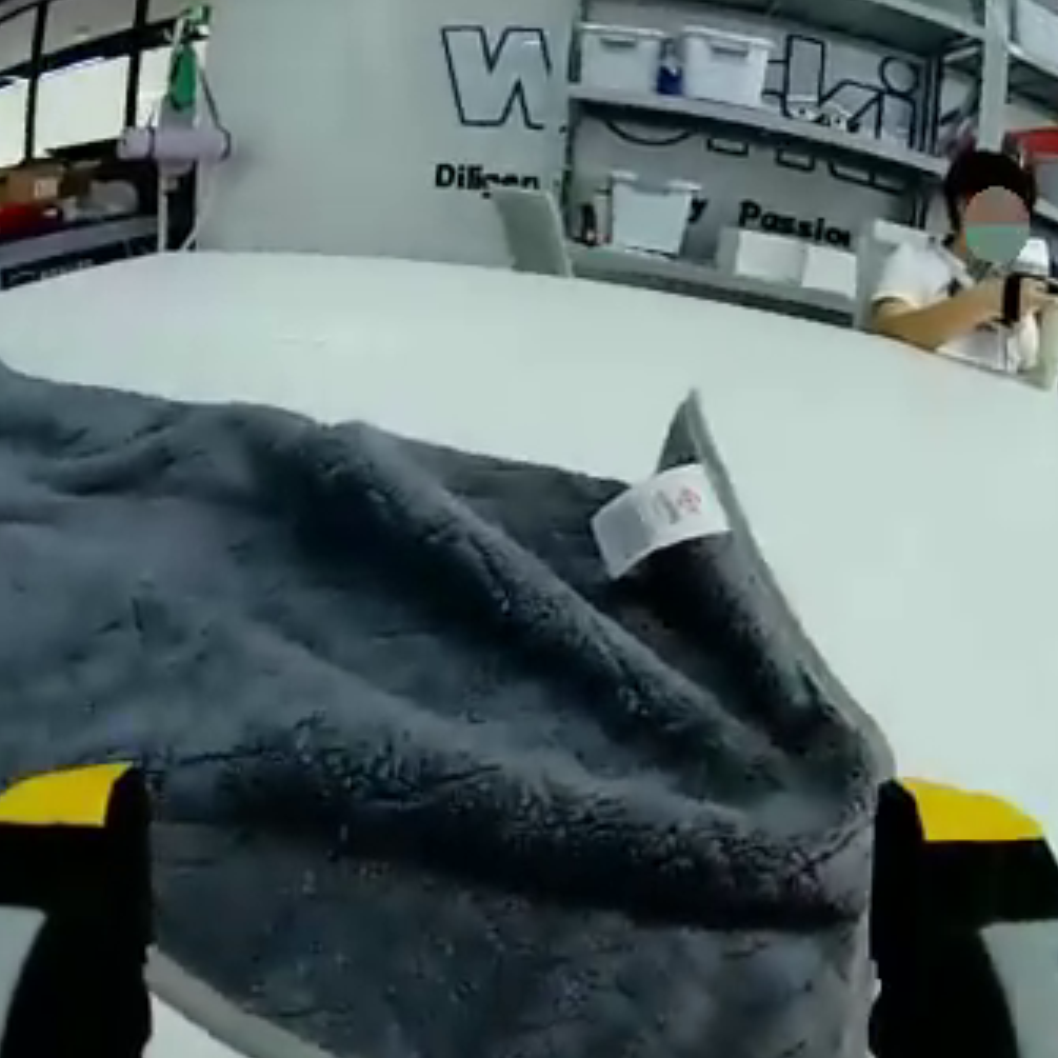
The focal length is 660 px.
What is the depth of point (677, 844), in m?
0.13
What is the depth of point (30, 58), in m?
2.91
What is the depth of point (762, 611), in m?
0.21
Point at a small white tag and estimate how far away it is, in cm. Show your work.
Pixel: (677, 506)
Edge pixels: (599, 542), (715, 493)
Size in pixels = √((715 - 599)² + (542 - 493)²) = 126 px
Physical size ≈ 4.6 cm
Depth = focal length · physical size / size in pixels = 660 · 4.6 / 126 = 24.1 cm
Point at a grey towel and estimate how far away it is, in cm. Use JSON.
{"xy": [516, 822], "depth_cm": 13.7}
